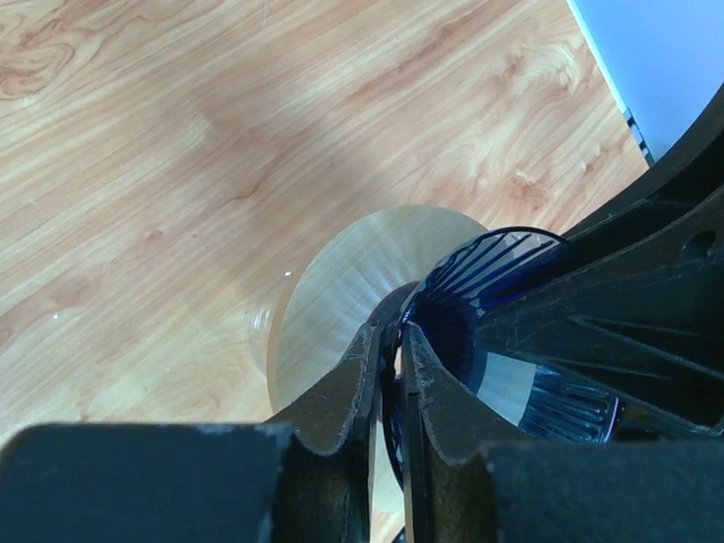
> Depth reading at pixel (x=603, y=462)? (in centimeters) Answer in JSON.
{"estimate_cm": 3.2}
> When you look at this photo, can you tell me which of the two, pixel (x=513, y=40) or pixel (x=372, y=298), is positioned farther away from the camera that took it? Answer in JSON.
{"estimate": "pixel (x=513, y=40)"}
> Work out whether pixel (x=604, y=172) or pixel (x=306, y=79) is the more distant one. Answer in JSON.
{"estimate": "pixel (x=604, y=172)"}
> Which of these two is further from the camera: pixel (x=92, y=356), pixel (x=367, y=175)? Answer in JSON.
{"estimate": "pixel (x=367, y=175)"}
